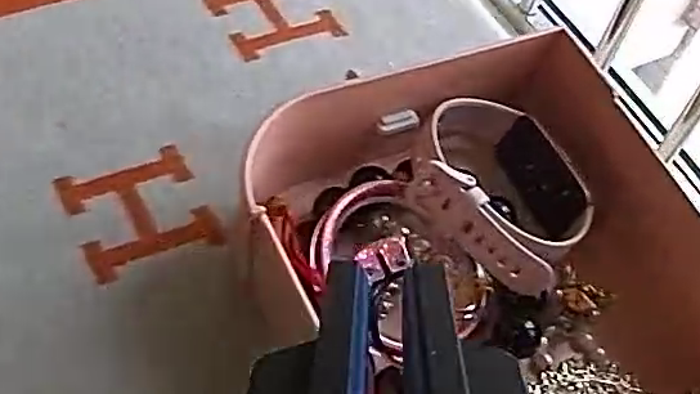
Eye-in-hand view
gripper aperture needed for the pink-strapped watch seen at x=462, y=180 in centimeters? Tell me briefly.
Around 6.6 centimeters, I'd say.

I'd like the distance from the camera to the pink-strapped watch seen at x=462, y=180. [centimeters] Tell me briefly.
The pink-strapped watch seen at x=462, y=180 sits about 23.9 centimeters away.

